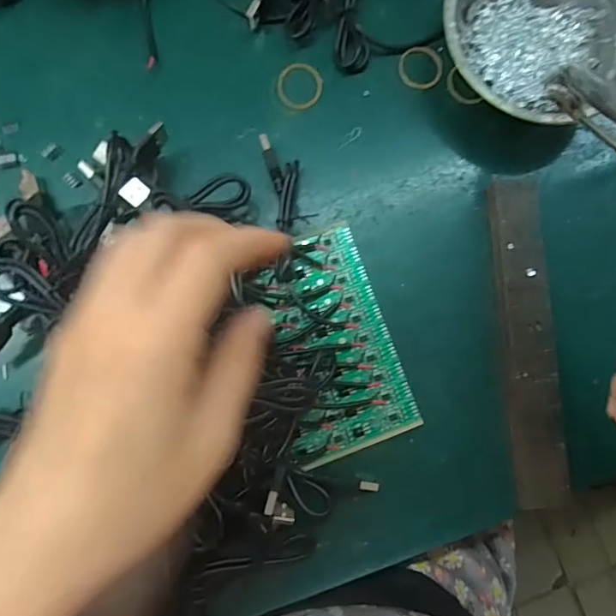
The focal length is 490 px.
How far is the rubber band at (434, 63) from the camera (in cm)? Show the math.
Endpoints: (397, 67), (443, 67)
Physical span ≈ 3.2 cm
Span in the image = 443 - 397 = 46 px
Depth = focal length · physical span / span in the image = 490 · 3.2 / 46 = 34.1 cm
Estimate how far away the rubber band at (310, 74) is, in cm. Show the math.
Endpoints: (299, 62), (299, 111)
Physical span ≈ 3.3 cm
Span in the image = 111 - 62 = 49 px
Depth = focal length · physical span / span in the image = 490 · 3.3 / 49 = 33.0 cm
